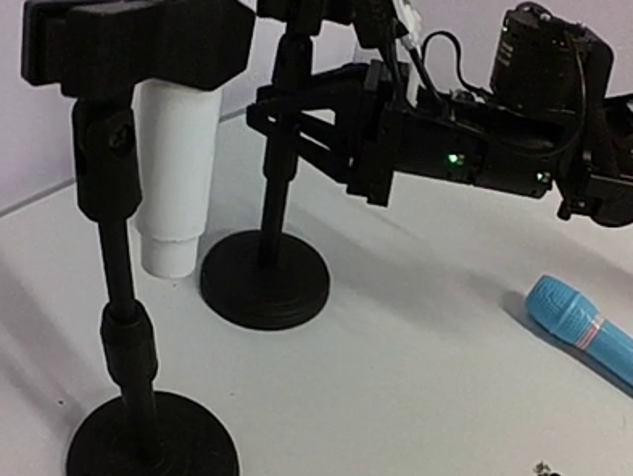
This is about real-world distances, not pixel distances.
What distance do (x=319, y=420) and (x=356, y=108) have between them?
0.21m

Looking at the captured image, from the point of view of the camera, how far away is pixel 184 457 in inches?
12.34

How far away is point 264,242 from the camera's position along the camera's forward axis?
0.43 meters

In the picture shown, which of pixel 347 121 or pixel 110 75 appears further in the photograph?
pixel 347 121

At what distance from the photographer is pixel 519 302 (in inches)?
19.44

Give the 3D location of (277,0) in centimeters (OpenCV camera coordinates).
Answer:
(-2.3, -14.0, 30.5)

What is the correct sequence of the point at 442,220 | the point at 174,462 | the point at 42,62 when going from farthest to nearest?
1. the point at 442,220
2. the point at 174,462
3. the point at 42,62

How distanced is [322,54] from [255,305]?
53.5cm

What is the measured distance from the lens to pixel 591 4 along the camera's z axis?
64.1 centimetres

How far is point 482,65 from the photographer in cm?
78.4

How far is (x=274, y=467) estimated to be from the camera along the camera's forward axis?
335 mm

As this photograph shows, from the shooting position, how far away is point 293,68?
0.34m

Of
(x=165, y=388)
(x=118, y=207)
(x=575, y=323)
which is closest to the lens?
(x=118, y=207)

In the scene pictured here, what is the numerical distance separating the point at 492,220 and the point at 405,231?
115 mm

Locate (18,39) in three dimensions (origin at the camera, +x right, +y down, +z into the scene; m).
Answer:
(-0.276, -0.182, 0.434)

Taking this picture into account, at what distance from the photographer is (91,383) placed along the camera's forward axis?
36.0cm

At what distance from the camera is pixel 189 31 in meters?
0.17

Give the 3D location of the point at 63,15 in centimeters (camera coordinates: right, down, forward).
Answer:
(-7.5, -6.5, 14.1)

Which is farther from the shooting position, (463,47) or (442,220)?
(463,47)

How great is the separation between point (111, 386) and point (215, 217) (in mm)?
212

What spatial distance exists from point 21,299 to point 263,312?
20.1cm

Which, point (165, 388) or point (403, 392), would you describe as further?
point (403, 392)

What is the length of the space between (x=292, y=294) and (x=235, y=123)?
1.032 feet
